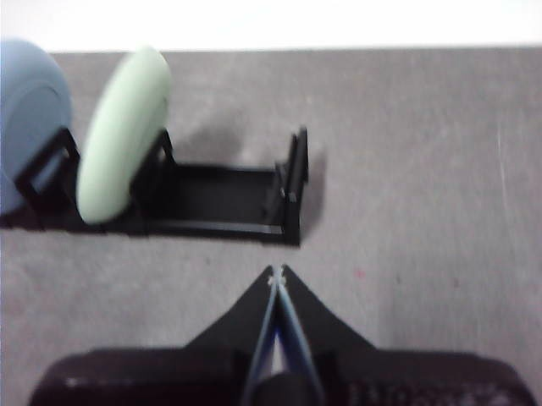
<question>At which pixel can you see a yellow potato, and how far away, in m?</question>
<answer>Not visible</answer>
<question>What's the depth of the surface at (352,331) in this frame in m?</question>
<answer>0.088</answer>
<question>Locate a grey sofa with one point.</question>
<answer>Not in this picture</answer>
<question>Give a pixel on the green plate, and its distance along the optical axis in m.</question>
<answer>(119,136), 0.324 meters</answer>
